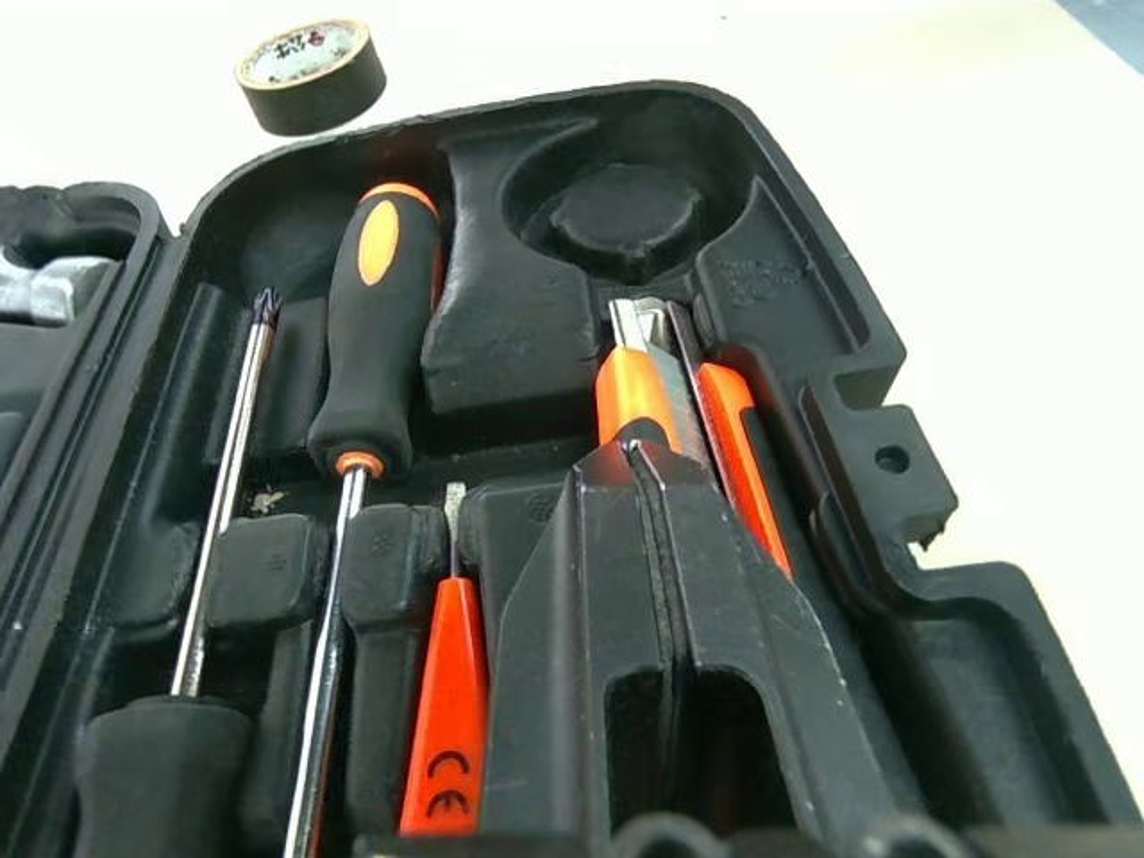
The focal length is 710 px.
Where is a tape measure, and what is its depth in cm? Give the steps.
Pixel: (315, 75)
Edge pixels: (250, 104), (375, 51)
Size in pixels = sqrt((375 - 250)^2 + (104 - 51)^2) = 136 px
Real size: about 4.5 cm
Distance = focal length * real size / size in pixels = 710 * 4.5 / 136 = 23.5 cm
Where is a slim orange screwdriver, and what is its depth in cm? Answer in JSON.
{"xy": [447, 760], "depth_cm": 9.5}
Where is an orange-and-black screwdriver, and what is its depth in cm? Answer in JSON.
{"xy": [386, 269], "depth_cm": 15.4}
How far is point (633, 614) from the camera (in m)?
0.06
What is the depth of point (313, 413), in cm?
14.6
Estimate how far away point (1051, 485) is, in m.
0.12
